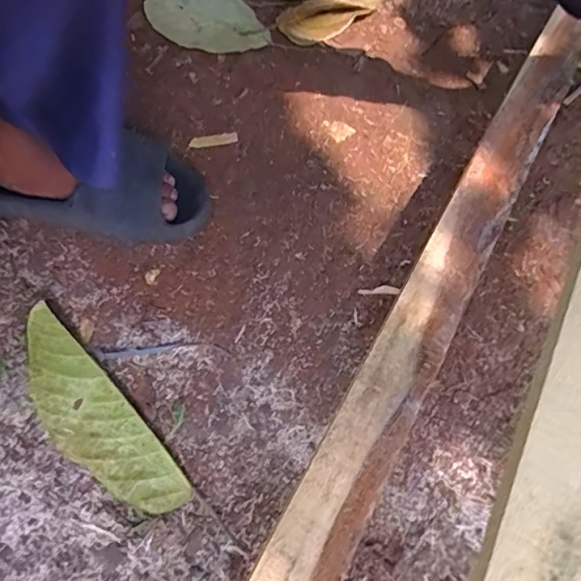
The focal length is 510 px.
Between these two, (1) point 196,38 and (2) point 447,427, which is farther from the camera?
(1) point 196,38

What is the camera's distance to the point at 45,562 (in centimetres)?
46.4

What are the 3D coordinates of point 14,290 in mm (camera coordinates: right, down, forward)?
(-297, 0, 554)

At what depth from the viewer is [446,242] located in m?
0.485

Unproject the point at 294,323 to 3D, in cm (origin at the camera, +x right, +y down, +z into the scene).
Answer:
(0.4, 3.5, 55.1)

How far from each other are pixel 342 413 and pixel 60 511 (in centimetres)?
28.7

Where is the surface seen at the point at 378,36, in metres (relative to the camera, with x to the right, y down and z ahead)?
(0.122, -0.351, 0.712)

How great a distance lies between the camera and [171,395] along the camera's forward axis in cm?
52.1

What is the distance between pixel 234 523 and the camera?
481mm

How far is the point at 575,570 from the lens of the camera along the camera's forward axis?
0.959ft

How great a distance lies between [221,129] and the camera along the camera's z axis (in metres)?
0.635

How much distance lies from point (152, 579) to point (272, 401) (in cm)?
19.0

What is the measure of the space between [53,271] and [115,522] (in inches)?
10.57

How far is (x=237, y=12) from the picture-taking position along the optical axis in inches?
27.66

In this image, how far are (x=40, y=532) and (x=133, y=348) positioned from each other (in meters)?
0.186

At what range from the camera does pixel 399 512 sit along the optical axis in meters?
0.487

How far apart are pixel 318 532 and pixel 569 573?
0.530 ft

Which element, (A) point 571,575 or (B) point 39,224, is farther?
(B) point 39,224

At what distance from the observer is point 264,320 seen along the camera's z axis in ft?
1.806

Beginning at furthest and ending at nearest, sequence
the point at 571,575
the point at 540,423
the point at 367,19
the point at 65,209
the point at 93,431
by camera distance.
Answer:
1. the point at 367,19
2. the point at 65,209
3. the point at 93,431
4. the point at 540,423
5. the point at 571,575

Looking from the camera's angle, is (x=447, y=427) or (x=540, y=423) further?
(x=447, y=427)

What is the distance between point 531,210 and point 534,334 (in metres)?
0.158

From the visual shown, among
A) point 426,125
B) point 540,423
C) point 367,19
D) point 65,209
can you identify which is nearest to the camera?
point 540,423
